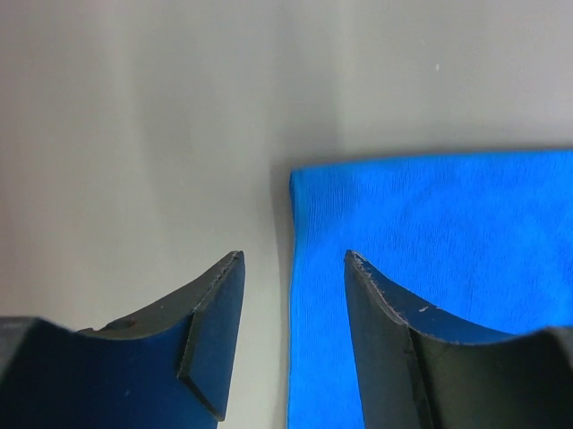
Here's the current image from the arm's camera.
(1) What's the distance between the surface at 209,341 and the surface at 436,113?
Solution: 17.1 centimetres
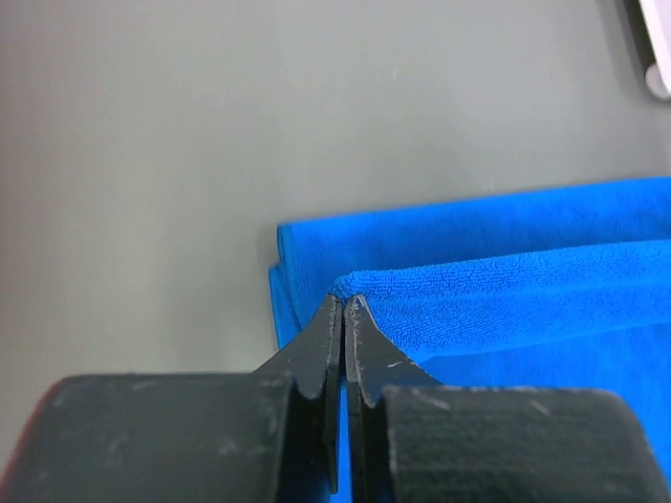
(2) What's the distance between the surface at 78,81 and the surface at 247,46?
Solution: 9.9 centimetres
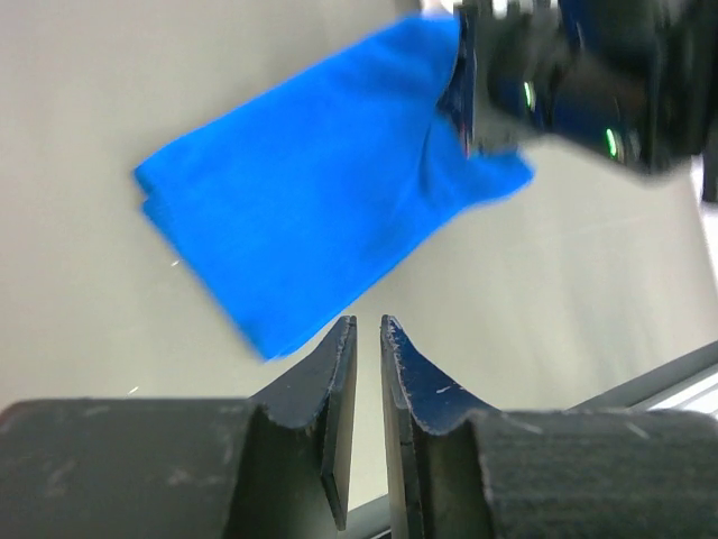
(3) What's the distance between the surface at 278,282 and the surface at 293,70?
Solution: 18.3 centimetres
